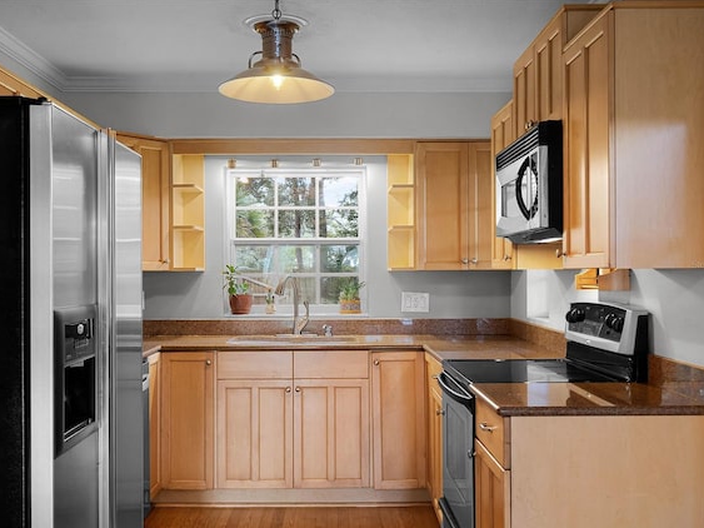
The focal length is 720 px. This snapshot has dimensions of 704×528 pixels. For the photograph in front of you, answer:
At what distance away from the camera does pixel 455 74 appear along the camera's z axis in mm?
4092

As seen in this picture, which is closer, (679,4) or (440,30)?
(679,4)

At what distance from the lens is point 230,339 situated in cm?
436

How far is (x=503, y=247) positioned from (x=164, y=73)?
2112mm

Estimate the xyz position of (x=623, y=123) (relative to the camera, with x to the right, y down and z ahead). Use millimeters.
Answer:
(816, -423, 2171)

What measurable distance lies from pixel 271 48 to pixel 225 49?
2.35ft

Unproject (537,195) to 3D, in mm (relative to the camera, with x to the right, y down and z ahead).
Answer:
(673, -248, 2619)

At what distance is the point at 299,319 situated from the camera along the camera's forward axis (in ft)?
14.8

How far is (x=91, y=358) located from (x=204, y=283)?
2.43 metres

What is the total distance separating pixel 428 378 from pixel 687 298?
1727 millimetres

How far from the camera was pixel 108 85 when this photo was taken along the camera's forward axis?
4.11 m

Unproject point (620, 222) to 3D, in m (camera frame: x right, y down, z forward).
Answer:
(0.81, -0.13, 2.16)

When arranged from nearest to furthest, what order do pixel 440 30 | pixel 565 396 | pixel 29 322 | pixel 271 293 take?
pixel 29 322
pixel 565 396
pixel 440 30
pixel 271 293

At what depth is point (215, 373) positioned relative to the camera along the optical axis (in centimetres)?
397

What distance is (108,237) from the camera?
2296 mm

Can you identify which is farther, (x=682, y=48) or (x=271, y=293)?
(x=271, y=293)

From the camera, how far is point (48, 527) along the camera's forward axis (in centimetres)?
191

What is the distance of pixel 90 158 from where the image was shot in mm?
2167

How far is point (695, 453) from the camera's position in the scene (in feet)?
7.14

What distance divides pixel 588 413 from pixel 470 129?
7.87 feet

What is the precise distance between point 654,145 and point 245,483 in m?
2.81

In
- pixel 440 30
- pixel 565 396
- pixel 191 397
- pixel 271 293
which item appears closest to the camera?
pixel 565 396

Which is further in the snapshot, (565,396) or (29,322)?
(565,396)
